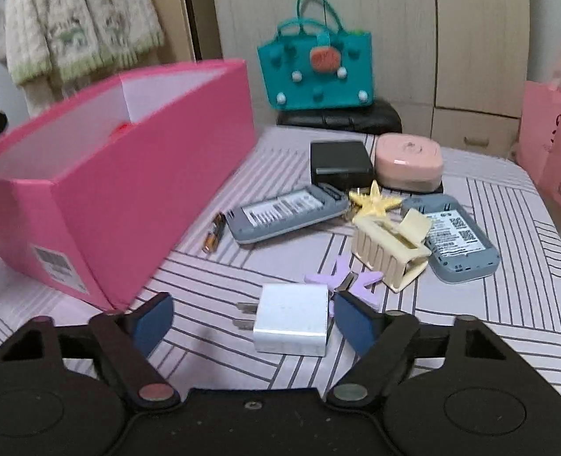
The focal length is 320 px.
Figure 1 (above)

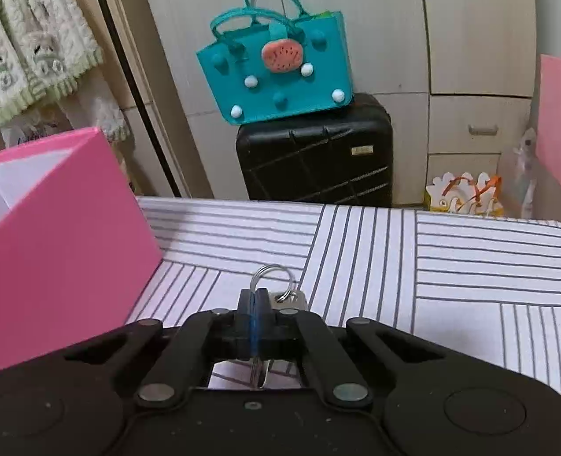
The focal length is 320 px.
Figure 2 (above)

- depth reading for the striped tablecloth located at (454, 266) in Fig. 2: 0.190 m.
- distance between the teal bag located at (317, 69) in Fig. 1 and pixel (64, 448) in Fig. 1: 0.886 m.
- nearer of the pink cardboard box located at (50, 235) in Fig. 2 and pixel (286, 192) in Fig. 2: The pink cardboard box located at (50, 235) in Fig. 2.
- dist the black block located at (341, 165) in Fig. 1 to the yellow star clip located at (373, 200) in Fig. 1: 0.051 m.
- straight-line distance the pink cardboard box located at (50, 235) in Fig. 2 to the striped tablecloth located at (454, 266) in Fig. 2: 0.236 m.
